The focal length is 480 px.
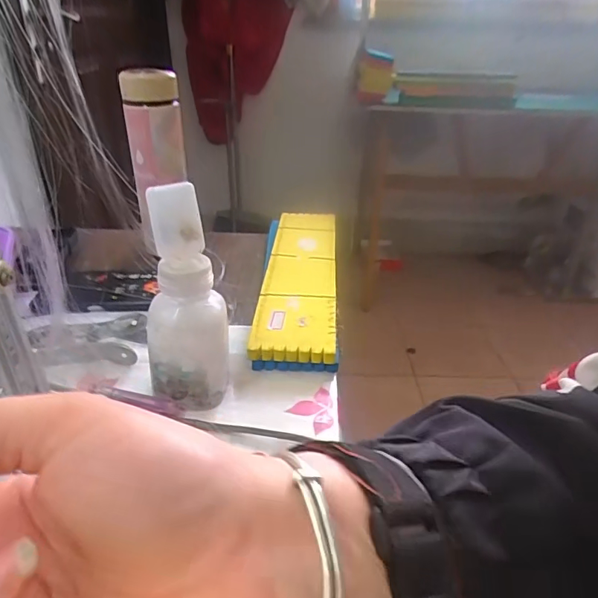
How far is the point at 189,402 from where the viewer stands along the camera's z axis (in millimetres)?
385

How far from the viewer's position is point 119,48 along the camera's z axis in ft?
3.67

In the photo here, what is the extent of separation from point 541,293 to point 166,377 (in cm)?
179.7

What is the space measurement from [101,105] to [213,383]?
1091mm

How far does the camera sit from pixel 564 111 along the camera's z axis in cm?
147.8

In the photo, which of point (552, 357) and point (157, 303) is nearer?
point (157, 303)

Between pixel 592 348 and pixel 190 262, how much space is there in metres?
1.99

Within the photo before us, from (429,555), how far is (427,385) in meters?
1.32

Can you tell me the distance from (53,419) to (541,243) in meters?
1.94

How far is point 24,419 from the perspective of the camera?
0.13 meters

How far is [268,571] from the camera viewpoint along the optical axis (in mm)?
123

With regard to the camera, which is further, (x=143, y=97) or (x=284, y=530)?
(x=143, y=97)

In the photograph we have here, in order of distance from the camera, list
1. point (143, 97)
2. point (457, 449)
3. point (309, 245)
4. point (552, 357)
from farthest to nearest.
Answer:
1. point (552, 357)
2. point (309, 245)
3. point (143, 97)
4. point (457, 449)

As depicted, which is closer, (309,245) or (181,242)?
(181,242)

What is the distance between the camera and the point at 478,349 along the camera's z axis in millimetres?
1759

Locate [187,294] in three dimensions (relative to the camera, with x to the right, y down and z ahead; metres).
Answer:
(-0.081, -0.003, 0.349)

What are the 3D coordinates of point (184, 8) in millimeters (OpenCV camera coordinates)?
(-338, -854, 1403)

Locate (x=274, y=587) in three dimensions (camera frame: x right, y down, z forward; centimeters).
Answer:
(-0.6, 7.4, 12.2)

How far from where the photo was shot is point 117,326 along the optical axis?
46.7 centimetres

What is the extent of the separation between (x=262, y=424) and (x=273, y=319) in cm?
11.6

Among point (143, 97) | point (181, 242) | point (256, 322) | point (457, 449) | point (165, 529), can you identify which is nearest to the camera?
point (165, 529)

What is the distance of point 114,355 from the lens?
436 mm

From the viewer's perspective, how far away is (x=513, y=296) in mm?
1786
